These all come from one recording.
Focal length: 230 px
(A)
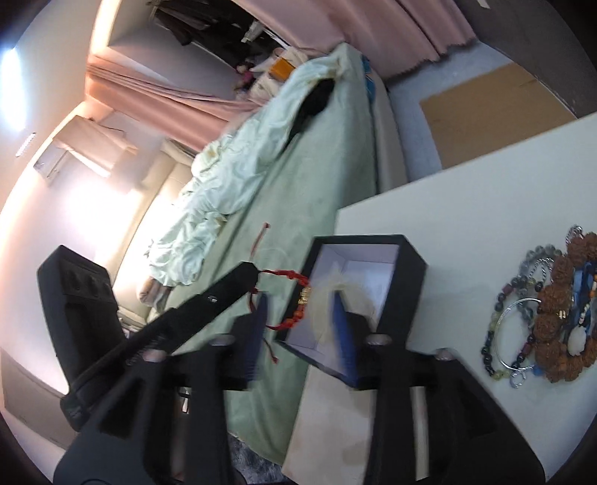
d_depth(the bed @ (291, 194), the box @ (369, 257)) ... 26.7 cm
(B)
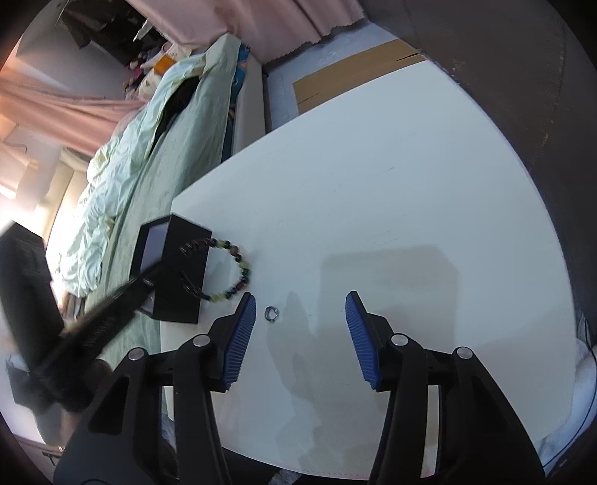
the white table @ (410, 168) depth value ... 16.0 cm
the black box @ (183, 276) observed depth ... 22.9 cm
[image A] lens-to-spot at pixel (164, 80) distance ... 145.6 cm
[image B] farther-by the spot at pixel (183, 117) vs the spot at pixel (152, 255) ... 28.5 cm
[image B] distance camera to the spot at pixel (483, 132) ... 12.7 cm
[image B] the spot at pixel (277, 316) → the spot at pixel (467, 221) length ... 16.6 cm
